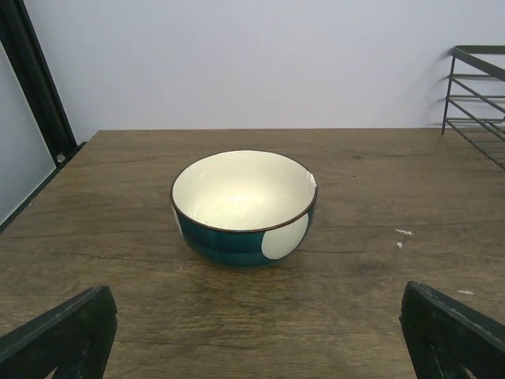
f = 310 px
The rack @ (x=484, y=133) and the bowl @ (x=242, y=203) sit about 16.2 inches from each other.
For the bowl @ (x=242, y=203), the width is 3.9 inches.
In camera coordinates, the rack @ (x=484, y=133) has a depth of 18.2 inches.
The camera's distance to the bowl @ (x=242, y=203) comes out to 11.4 inches.
